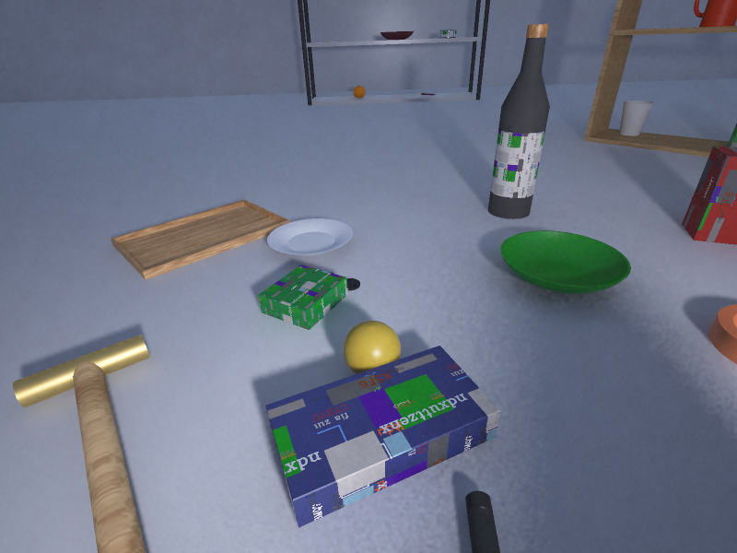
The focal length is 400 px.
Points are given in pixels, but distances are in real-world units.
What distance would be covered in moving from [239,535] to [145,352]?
0.747 feet

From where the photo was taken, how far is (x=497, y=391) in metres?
0.377

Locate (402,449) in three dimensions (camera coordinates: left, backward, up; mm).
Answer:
(-24, -289, -126)

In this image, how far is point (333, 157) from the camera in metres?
1.147

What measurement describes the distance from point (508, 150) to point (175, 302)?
0.570 m

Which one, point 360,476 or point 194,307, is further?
point 194,307

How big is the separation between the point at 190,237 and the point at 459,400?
22.01 inches

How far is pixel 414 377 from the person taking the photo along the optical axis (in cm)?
34.9

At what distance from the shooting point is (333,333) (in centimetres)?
45.9

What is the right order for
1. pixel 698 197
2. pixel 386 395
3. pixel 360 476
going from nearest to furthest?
pixel 360 476 → pixel 386 395 → pixel 698 197

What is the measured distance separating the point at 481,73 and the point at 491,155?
3.706 feet

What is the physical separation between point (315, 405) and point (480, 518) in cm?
14.4

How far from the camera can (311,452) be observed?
28.8cm

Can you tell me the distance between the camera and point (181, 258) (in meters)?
0.603

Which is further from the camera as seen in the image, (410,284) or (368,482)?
(410,284)

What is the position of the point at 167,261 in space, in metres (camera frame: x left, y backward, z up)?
(0.314, -0.618, 0.024)

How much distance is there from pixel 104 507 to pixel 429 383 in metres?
0.251

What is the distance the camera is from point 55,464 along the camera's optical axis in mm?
325

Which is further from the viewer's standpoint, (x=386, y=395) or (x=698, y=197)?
(x=698, y=197)

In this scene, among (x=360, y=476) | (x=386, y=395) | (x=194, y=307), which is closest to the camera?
(x=360, y=476)

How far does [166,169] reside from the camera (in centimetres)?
109.2

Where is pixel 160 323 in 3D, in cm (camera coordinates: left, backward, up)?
(25.4, -48.5, -5.8)

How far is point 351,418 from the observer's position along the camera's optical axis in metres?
0.313
